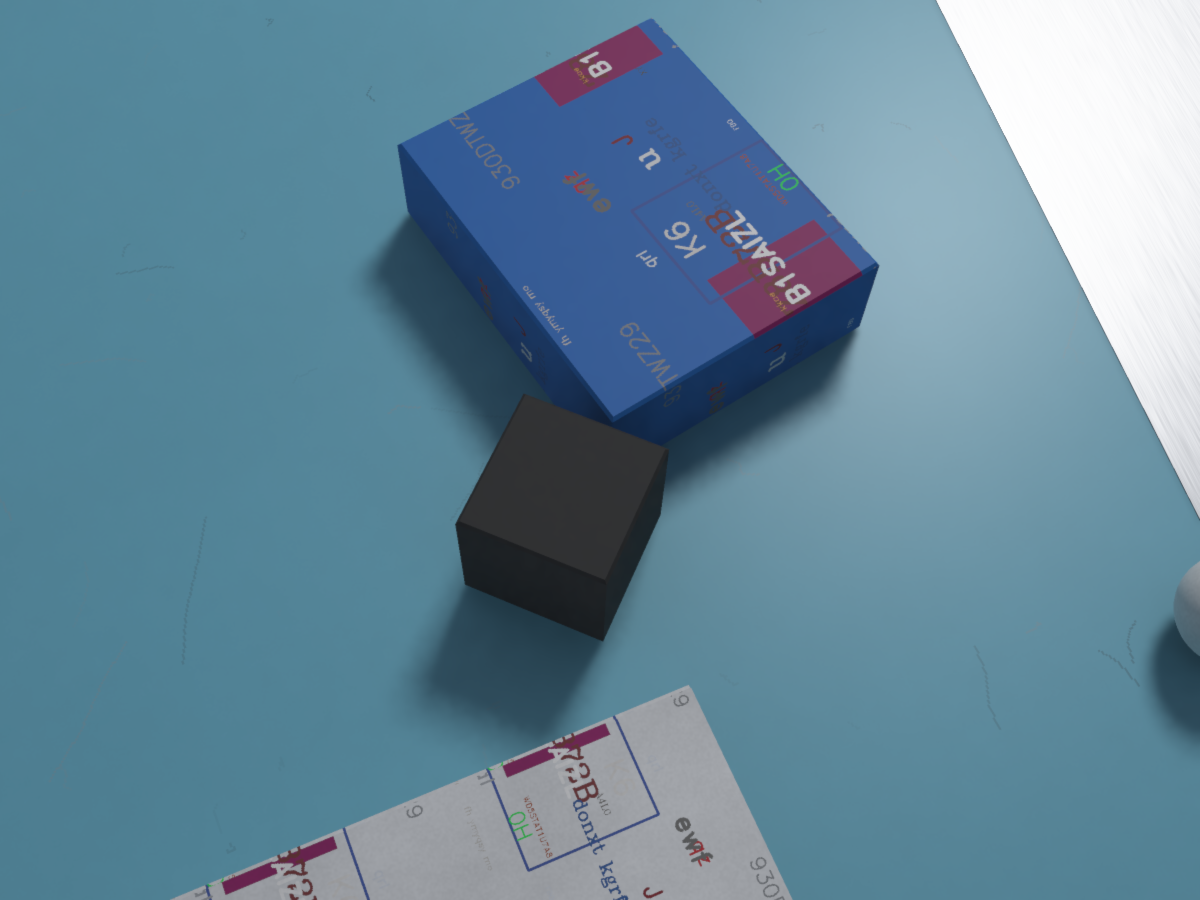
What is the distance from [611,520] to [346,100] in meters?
0.161

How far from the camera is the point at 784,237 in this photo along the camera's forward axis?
1.134 ft

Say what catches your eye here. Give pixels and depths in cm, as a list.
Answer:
- block (562,516): 30.4 cm

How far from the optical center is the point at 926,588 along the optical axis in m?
0.335

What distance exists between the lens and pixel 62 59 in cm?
40.3

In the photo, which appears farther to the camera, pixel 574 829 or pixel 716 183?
pixel 716 183

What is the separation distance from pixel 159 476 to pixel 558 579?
10.4 cm

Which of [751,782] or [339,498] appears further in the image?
[339,498]

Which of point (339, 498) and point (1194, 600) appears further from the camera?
point (339, 498)

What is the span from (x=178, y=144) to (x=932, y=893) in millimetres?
265

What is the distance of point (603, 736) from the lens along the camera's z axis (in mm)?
307

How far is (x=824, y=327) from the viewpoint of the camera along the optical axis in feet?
1.159

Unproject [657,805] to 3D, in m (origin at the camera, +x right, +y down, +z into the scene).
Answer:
(0.012, 0.073, 0.300)

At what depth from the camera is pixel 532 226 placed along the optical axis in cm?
34.6

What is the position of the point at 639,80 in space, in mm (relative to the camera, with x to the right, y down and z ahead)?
(10, -92, 367)

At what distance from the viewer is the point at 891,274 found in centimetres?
37.5

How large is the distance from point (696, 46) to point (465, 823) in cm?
22.6

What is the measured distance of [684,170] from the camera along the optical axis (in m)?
0.354
